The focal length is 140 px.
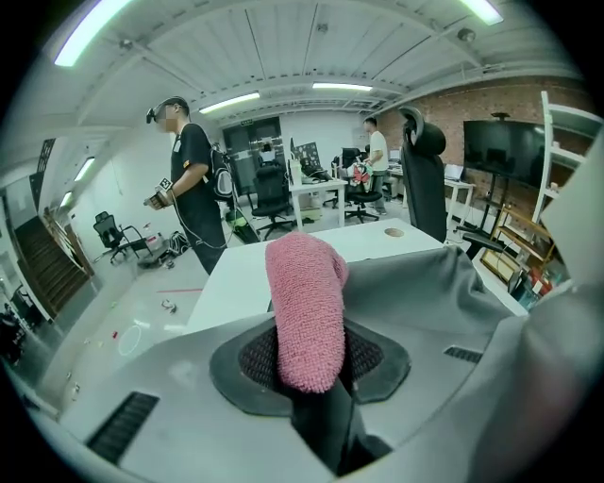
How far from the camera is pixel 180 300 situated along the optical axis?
1187 millimetres

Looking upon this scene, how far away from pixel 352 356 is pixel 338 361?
0.011 meters

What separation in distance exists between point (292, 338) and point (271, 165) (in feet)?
8.871

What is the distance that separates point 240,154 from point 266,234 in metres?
3.498

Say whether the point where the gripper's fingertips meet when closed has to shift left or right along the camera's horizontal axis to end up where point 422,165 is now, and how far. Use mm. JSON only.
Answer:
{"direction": "right", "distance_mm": 396}

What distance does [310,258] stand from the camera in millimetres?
90

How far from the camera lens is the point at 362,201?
201.6 centimetres

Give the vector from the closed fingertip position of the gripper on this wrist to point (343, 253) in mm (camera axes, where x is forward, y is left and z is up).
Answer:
(225, -83, 24)

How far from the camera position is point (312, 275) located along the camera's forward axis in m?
0.083

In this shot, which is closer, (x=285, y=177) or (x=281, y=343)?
(x=281, y=343)

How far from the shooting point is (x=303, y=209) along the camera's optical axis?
2.518m

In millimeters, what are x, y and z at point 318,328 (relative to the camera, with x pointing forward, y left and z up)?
(69, -7, -46)

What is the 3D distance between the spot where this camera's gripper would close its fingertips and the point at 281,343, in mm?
44

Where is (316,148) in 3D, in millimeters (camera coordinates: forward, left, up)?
(1200, -107, 869)

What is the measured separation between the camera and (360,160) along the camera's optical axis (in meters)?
2.083

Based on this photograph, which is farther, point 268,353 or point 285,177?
point 285,177

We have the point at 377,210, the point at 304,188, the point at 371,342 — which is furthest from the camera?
the point at 377,210

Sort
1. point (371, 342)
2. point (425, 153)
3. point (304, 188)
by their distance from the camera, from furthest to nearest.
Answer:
point (304, 188) → point (425, 153) → point (371, 342)

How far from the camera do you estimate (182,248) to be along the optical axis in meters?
2.113

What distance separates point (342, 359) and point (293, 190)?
143.7cm

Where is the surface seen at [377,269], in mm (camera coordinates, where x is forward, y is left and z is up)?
(129, -71, -28)

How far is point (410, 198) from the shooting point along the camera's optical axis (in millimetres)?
364

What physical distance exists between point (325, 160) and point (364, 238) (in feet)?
14.927

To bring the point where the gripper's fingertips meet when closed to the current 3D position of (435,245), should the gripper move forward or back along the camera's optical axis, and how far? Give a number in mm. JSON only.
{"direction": "forward", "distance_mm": 188}

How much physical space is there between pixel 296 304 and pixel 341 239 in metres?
0.337

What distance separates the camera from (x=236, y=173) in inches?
163.19

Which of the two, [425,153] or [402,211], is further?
[402,211]
